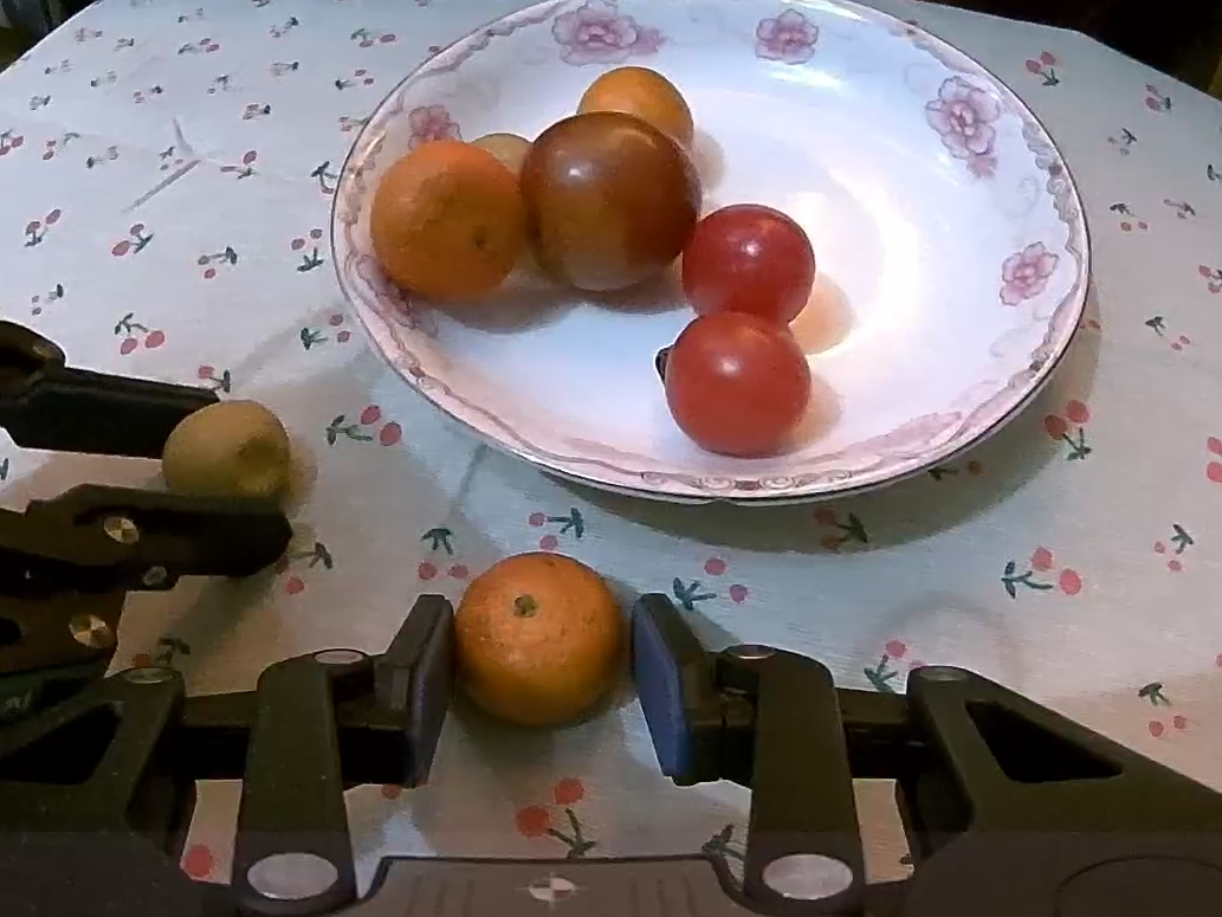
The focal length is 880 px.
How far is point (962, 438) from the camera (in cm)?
15.2
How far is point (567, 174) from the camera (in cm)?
18.9
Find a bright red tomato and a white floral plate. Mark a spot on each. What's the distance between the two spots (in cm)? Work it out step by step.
Bright red tomato: pixel (743, 259), depth ≈ 18.1 cm
White floral plate: pixel (935, 200), depth ≈ 21.9 cm
Gap across the image ≈ 6.8 cm
Depth gap = 21.9 - 18.1 = 3.8 cm
Total distance = sqrt(gap across the image^2 + depth gap^2) = sqrt(6.8^2 + 3.8^2) = 7.8 cm
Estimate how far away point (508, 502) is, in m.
0.190
